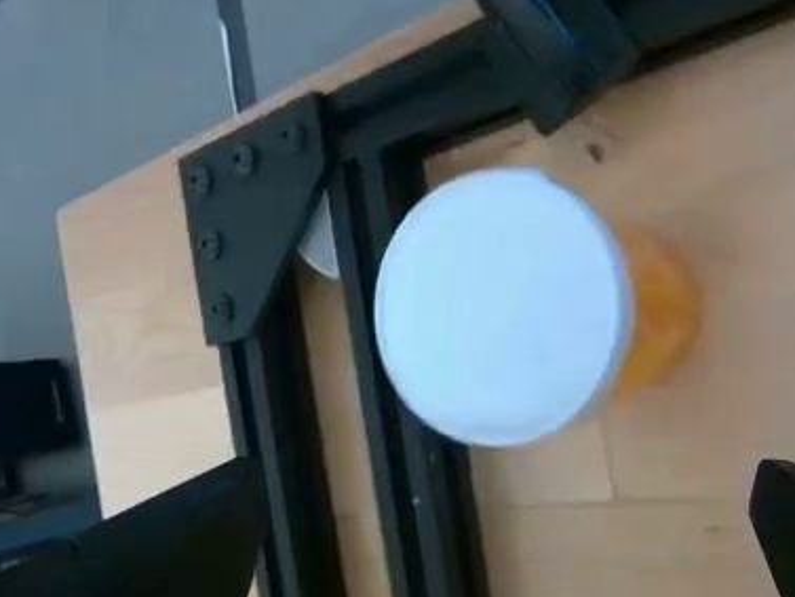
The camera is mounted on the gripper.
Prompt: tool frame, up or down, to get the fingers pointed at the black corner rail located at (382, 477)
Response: In the gripper frame, pointing straight at the black corner rail located at (382, 477) requires the gripper to move down.

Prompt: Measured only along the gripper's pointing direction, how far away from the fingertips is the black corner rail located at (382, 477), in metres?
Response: 0.071 m more.

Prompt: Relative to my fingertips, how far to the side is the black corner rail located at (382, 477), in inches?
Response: For the black corner rail located at (382, 477): 1.1 in to the left.

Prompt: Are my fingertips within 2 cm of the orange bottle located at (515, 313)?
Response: No

